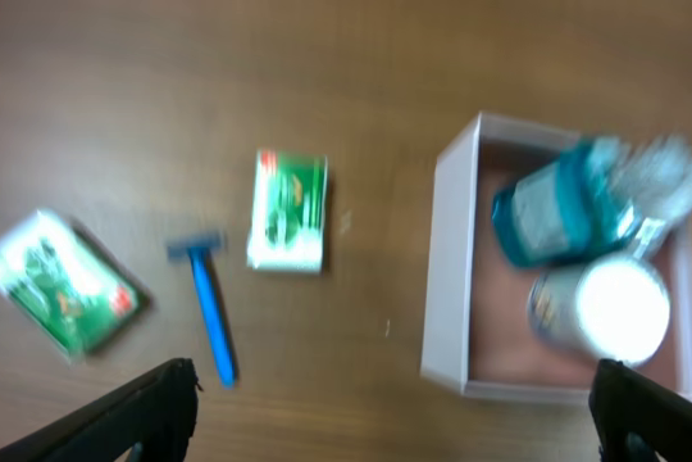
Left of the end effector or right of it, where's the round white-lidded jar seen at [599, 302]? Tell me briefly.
I'd say right.
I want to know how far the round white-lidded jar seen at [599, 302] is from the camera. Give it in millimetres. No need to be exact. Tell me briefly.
Its depth is about 316 millimetres.
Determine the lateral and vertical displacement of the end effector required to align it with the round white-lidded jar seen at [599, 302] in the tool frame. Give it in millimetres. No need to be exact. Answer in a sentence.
It's 155 millimetres to the right and 115 millimetres down in the gripper's frame.
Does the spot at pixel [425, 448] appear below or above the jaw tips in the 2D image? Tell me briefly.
In the 2D image, the spot at pixel [425, 448] is below the jaw tips.
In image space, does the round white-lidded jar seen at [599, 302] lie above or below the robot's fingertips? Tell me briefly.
The round white-lidded jar seen at [599, 302] appears above the robot's fingertips in the 2D image.
